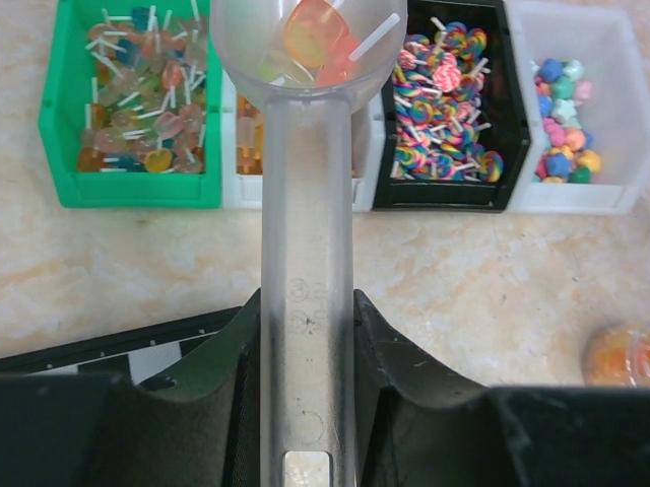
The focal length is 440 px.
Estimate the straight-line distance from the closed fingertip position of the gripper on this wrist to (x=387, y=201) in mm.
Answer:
226

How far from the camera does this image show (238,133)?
36.2 centimetres

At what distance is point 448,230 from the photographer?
0.40m

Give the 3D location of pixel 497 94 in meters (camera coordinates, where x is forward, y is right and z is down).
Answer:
(0.382, 0.148, -0.128)

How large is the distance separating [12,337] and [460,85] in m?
0.43

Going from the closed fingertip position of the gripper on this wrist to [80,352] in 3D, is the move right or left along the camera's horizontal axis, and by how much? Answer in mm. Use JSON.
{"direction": "left", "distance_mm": 170}

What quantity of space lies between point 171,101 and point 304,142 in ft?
0.93

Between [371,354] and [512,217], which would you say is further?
[512,217]

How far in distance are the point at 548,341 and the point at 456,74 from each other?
0.25m

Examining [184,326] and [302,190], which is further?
[184,326]

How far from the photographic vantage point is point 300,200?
4.77 inches

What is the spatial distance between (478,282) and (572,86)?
0.22 meters

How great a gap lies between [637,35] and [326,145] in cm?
57.2

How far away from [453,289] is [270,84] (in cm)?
30.7

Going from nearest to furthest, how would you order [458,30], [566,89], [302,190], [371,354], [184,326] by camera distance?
[371,354], [302,190], [184,326], [458,30], [566,89]

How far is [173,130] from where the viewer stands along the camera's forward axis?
36.0cm

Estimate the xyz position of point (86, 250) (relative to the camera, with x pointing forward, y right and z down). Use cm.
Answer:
(34.6, -19.2, 0.5)

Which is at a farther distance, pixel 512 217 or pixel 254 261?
pixel 512 217

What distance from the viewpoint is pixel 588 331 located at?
0.40 metres

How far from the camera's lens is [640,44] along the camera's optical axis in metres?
0.51

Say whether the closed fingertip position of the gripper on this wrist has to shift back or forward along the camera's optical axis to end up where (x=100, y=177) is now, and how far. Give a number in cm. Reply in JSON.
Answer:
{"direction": "forward", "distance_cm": 17.0}

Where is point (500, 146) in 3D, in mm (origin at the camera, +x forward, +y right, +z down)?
(376, 148, -82)

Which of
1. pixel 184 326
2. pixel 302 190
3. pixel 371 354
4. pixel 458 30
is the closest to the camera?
pixel 371 354

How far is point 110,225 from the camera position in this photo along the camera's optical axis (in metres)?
0.35

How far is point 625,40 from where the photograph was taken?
0.40 m

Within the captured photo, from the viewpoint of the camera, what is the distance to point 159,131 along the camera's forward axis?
14.11 inches

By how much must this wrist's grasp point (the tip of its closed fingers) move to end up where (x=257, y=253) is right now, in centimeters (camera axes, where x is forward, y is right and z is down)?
(22.0, -5.2, -1.1)
